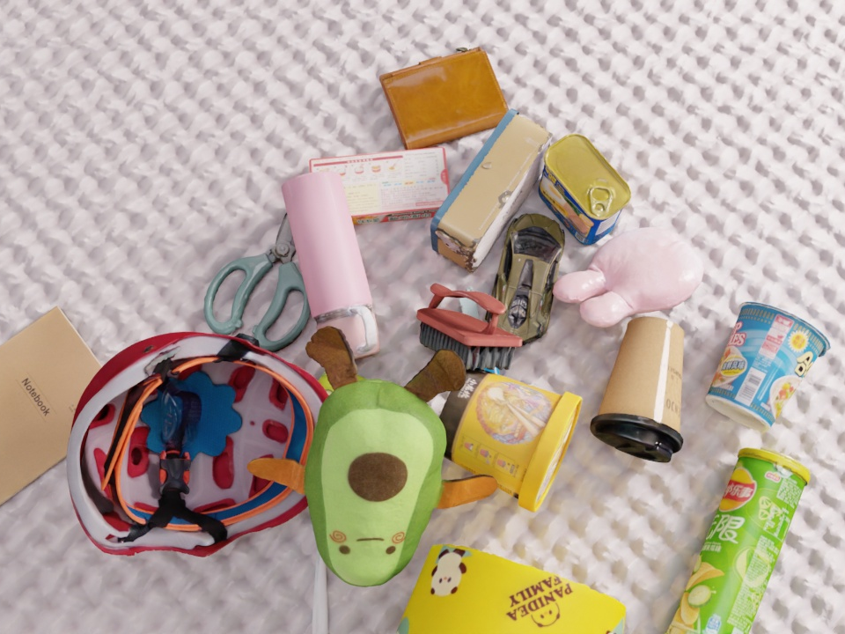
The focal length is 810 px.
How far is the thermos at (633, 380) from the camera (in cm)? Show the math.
Edge pixels: (640, 315), (640, 458)
Actual size across the line of sight ≈ 14.6 cm
Apparent size = 458 - 315 = 143 px
Depth = focal length · actual size / apparent size = 810 · 14.6 / 143 = 82.7 cm
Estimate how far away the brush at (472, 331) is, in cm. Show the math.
Edge pixels: (418, 309), (511, 361)
Actual size across the line of sight ≈ 10.8 cm
Apparent size = √((511 - 418)² + (361 - 309)²) = 107 px
Depth = focal length · actual size / apparent size = 810 · 10.8 / 107 = 81.8 cm
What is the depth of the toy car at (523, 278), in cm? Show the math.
Edge pixels: (538, 213), (515, 335)
Actual size across the line of sight ≈ 13.6 cm
Apparent size = √((538 - 515)² + (335 - 213)²) = 124 px
Depth = focal length · actual size / apparent size = 810 · 13.6 / 124 = 88.8 cm
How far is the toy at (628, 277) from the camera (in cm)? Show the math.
Edge pixels: (554, 297), (700, 255)
Actual size across the line of sight ≈ 16.1 cm
Apparent size = √((700 - 554)² + (297 - 255)²) = 152 px
Depth = focal length · actual size / apparent size = 810 · 16.1 / 152 = 85.8 cm
